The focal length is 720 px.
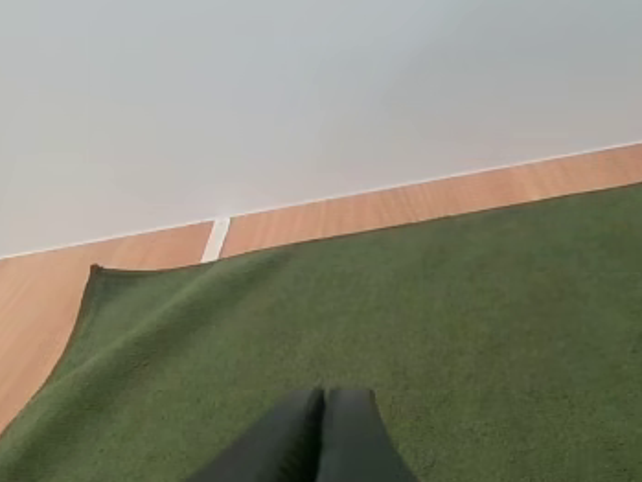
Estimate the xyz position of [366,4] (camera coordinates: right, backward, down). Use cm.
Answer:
(2.8, -42.9, -14.2)

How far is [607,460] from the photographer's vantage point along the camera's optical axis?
0.255m

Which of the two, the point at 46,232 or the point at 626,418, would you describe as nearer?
the point at 626,418

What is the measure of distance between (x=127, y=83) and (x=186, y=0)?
6.9 cm

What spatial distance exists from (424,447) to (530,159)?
25.6 centimetres

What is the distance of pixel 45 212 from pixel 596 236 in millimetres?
375

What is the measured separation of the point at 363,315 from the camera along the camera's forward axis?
1.215 feet

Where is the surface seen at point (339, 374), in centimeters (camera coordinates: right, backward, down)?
(0.9, -33.7, 6.3)

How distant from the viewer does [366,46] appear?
443 millimetres

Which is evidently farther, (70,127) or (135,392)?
(70,127)

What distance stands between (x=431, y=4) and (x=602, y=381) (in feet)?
0.818

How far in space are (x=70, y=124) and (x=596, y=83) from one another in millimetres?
344

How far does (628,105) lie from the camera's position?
17.66 inches

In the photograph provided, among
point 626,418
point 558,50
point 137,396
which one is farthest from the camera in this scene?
point 558,50

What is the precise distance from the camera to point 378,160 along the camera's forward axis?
1.591 ft

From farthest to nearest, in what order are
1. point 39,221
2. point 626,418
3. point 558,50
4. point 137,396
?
point 39,221
point 558,50
point 137,396
point 626,418

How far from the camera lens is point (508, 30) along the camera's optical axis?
16.91 inches

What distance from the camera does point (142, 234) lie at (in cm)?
52.4

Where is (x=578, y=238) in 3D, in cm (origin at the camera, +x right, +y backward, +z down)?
(14.1, -37.9, -0.1)

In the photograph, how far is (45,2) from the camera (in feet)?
1.461

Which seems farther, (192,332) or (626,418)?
(192,332)

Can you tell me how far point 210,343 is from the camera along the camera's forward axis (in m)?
0.384

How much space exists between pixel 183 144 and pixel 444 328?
235mm
